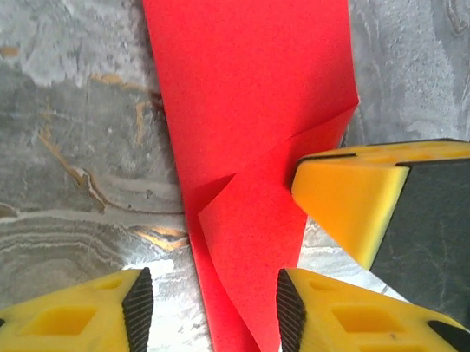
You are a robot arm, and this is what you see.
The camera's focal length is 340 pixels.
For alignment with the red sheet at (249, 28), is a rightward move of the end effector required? yes
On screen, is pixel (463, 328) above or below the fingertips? below
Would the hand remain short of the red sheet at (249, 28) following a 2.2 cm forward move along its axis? yes
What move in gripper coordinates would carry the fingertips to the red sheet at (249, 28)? right by 1.1 cm, up by 6.3 cm, forward by 4.9 cm
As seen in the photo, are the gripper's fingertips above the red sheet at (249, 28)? no
